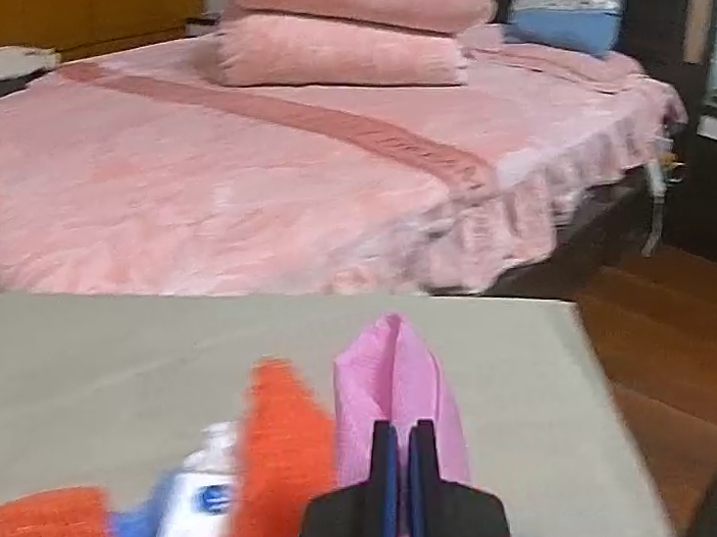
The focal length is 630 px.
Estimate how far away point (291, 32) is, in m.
1.316
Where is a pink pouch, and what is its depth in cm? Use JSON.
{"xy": [397, 396], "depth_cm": 15.0}
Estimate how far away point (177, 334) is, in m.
0.448
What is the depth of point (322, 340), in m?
0.456
